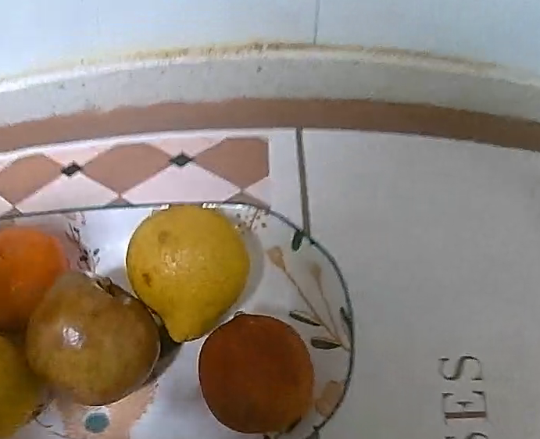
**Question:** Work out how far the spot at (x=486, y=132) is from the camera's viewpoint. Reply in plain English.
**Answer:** Roughly 370 mm from the viewpoint.

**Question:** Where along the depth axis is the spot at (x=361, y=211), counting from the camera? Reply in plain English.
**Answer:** It's roughly 317 mm from the lens.

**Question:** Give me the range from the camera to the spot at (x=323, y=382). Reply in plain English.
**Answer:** Estimated at 229 mm.

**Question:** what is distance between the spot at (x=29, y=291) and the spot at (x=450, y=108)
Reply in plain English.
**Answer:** Looks like 342 mm.

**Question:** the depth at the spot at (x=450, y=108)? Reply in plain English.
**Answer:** Somewhere near 381 mm.

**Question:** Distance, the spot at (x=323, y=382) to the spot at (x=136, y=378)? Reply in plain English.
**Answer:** I'd say 92 mm.

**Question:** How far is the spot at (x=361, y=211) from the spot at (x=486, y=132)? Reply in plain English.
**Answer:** I get 149 mm.

